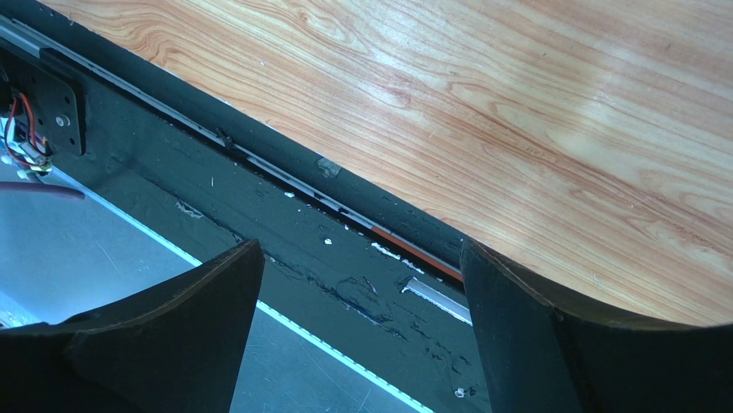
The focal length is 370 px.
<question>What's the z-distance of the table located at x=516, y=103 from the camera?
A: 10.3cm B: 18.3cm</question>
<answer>B: 18.3cm</answer>
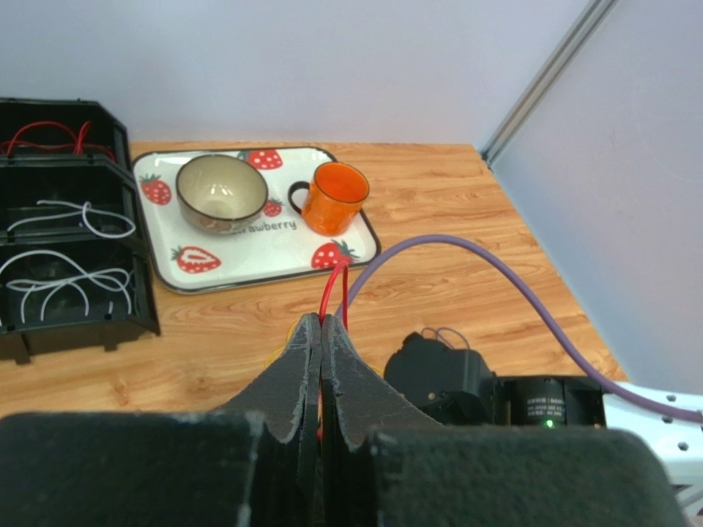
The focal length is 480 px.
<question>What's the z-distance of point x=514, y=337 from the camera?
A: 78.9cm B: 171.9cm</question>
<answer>A: 78.9cm</answer>
